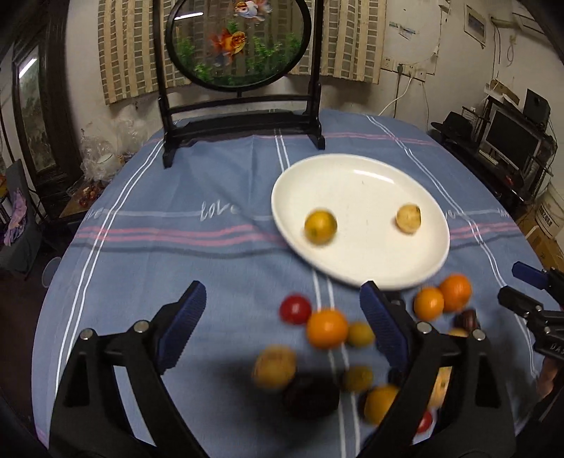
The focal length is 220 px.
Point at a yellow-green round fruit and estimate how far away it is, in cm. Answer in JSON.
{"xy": [320, 227], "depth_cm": 23.5}
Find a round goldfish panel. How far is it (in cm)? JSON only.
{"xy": [240, 42], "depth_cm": 32.1}
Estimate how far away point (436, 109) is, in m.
1.01
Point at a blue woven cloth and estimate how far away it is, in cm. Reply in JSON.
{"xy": [176, 247], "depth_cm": 24.8}
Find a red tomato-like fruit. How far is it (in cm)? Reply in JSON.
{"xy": [295, 309], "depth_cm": 18.1}
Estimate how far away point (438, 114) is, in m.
1.03
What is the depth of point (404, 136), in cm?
51.4
